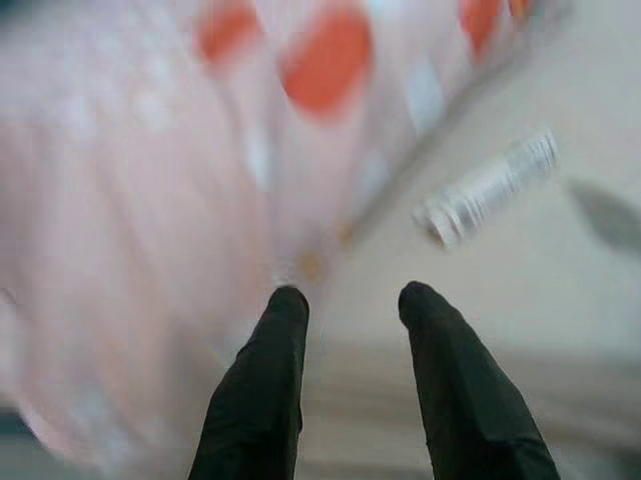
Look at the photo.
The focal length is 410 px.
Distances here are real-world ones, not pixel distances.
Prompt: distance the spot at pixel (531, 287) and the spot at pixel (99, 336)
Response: About 231 mm

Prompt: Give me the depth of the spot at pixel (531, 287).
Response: About 245 mm

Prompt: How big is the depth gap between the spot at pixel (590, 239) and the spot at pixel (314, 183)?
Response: About 65 mm

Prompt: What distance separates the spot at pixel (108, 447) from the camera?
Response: About 176 mm

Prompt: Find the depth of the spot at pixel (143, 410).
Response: About 178 mm

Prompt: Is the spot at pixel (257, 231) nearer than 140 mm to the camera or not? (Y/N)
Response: N

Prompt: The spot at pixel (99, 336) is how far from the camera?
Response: About 165 mm

